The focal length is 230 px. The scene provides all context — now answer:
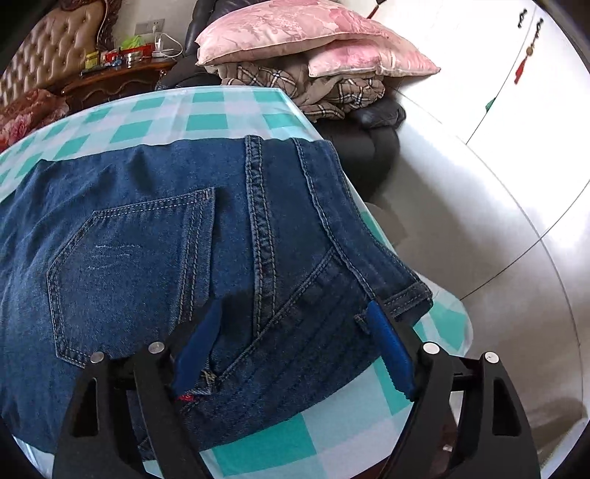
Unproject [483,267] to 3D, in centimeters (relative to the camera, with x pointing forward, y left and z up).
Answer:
(57.9, -63.8, -8.1)

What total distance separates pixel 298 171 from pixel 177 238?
0.340 ft

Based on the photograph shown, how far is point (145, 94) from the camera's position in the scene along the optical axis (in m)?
0.302

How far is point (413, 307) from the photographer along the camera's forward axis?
13.1 centimetres

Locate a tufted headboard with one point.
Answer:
(47,55)

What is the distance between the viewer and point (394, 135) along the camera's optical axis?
780mm

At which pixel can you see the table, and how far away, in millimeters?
[206, 121], 265 millimeters

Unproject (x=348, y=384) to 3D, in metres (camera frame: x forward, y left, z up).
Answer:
(0.120, -0.033, -0.088)

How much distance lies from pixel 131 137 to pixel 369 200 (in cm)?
94.5

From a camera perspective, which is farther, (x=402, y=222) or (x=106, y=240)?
(x=402, y=222)

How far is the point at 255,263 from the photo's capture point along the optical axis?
134 millimetres

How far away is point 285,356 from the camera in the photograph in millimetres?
110

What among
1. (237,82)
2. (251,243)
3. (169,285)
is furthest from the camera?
(237,82)

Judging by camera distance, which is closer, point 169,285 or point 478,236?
point 169,285

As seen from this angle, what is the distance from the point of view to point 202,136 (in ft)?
0.788

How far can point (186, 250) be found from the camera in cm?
12.9

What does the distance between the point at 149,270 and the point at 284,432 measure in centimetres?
12.6

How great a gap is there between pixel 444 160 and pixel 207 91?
77.6cm

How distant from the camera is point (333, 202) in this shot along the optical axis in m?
0.175
